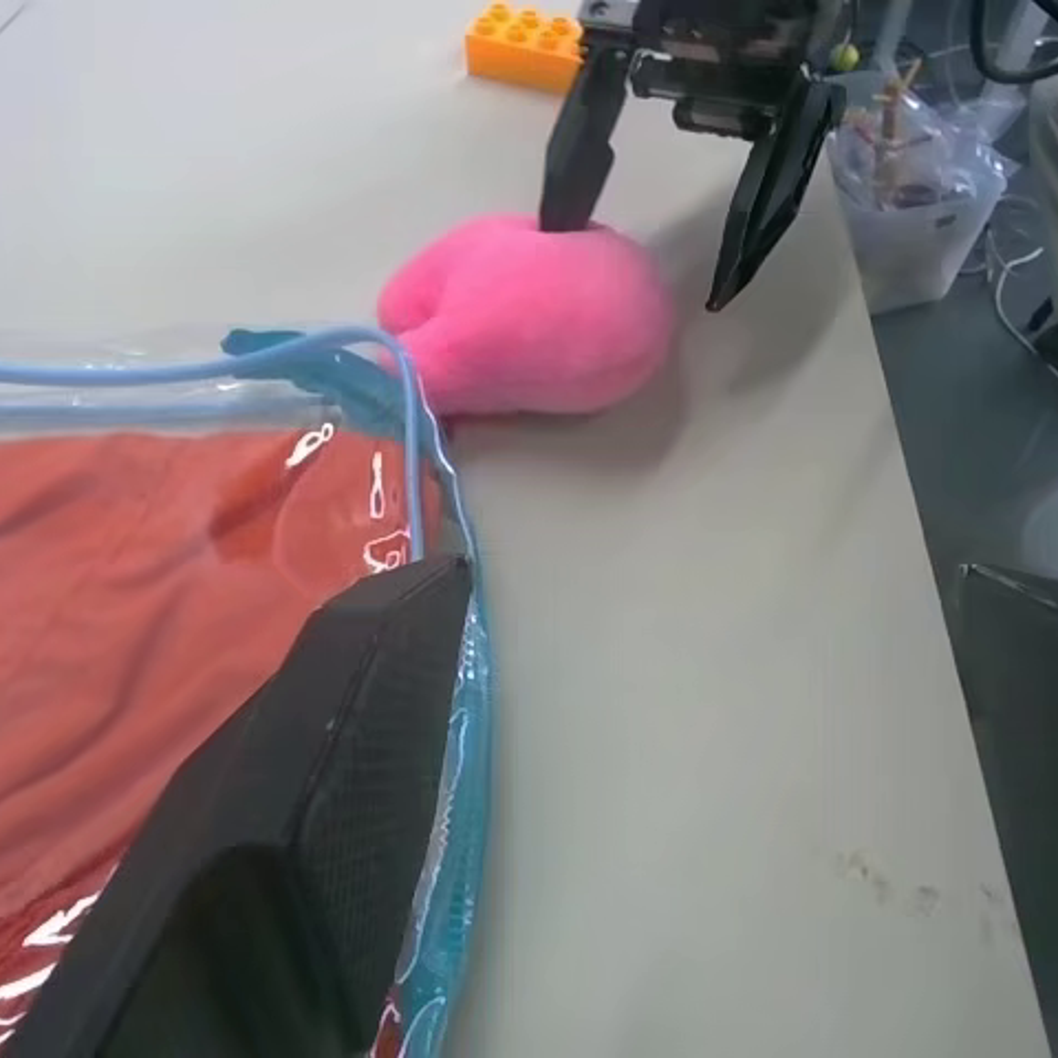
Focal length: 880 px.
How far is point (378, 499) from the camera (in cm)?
23.5
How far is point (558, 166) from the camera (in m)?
0.281
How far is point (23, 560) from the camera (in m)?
0.219
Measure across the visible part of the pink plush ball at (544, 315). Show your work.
Actual span ≈ 9.2 cm
Edges: (380, 315), (673, 315)
Span in the image = 673 - 380 = 293 px
